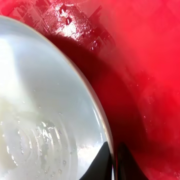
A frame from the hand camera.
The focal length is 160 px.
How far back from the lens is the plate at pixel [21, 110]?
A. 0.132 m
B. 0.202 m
A
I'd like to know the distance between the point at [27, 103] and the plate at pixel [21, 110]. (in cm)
0.9 cm
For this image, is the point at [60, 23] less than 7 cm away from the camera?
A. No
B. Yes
A
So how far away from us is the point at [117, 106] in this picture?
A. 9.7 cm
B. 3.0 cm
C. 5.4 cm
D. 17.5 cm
A
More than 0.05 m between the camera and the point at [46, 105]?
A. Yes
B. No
A
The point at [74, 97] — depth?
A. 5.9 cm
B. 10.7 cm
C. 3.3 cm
B
